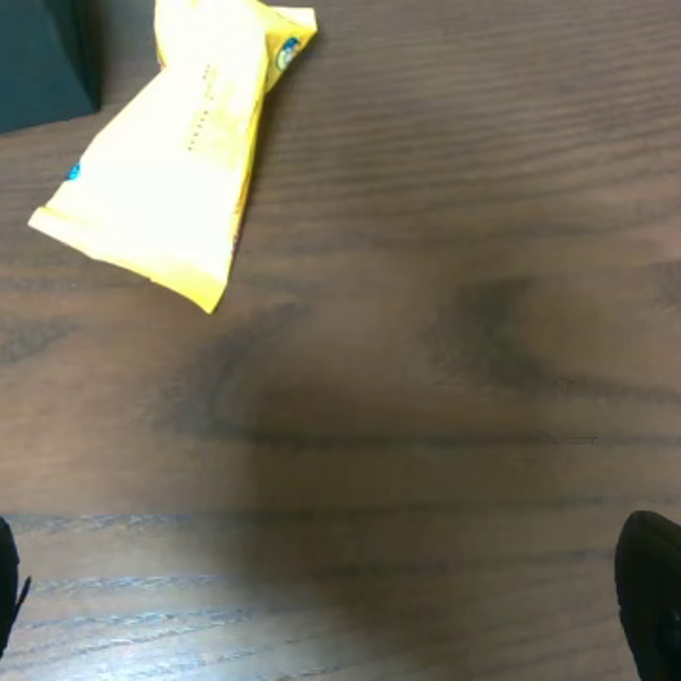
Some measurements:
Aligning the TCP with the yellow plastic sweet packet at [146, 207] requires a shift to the left.
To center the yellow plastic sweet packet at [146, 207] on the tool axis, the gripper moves 2.1 in left and 1.0 in up.
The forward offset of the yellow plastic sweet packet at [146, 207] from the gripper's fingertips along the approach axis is 5.2 in.
